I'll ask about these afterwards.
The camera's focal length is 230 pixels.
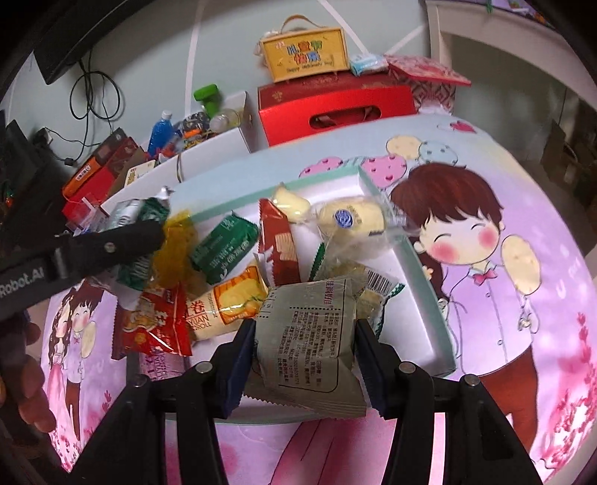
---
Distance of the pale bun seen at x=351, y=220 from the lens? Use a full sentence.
In camera coordinates, the pale bun seen at x=351, y=220 has a depth of 15.8 centimeters.
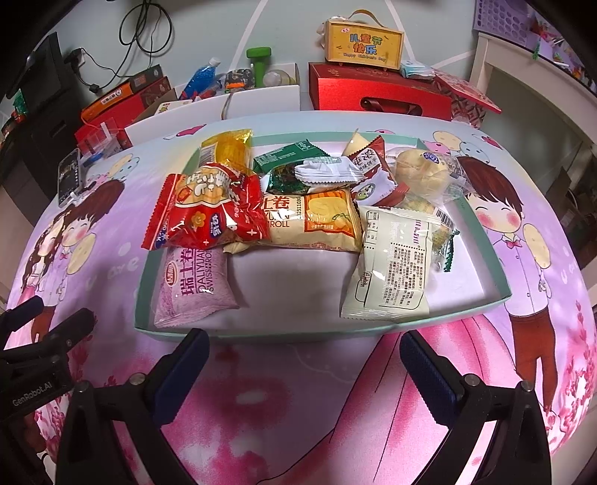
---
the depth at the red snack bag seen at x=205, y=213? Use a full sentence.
The red snack bag seen at x=205, y=213 appears at a camera distance of 13.2 centimeters.
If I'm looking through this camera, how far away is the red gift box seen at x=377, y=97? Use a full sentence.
In camera coordinates, the red gift box seen at x=377, y=97 has a depth of 38.4 centimeters.
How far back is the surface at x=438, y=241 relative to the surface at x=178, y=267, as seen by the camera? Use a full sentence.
From the camera, the surface at x=438, y=241 is more distant than the surface at x=178, y=267 by 2.5 centimeters.
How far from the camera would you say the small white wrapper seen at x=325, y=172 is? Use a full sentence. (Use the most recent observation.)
The camera sees the small white wrapper seen at x=325, y=172 at a depth of 15.9 centimeters.
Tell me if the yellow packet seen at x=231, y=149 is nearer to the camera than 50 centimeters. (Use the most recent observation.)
yep
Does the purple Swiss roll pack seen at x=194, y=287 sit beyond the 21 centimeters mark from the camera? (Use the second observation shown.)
nope
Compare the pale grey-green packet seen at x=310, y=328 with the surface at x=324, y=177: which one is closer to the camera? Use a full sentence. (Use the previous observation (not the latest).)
Of the two, the pale grey-green packet seen at x=310, y=328 and the surface at x=324, y=177, the one nearest the camera is the pale grey-green packet seen at x=310, y=328.
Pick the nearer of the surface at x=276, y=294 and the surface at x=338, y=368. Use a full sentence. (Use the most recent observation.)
Of the surface at x=276, y=294 and the surface at x=338, y=368, the shallower in depth is the surface at x=338, y=368.
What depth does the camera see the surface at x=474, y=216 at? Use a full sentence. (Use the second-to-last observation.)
The distance between the lens and the surface at x=474, y=216 is 19.4 centimeters.
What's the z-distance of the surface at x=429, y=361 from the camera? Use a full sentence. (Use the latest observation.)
Seen from the camera, the surface at x=429, y=361 lies at a depth of 7.6 centimeters.
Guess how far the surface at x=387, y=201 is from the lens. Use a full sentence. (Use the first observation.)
Looking through the camera, the surface at x=387, y=201 is about 16.7 centimeters away.
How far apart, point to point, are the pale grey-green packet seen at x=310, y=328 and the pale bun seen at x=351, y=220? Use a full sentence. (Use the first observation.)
The distance of the pale grey-green packet seen at x=310, y=328 from the pale bun seen at x=351, y=220 is about 8.6 centimeters.
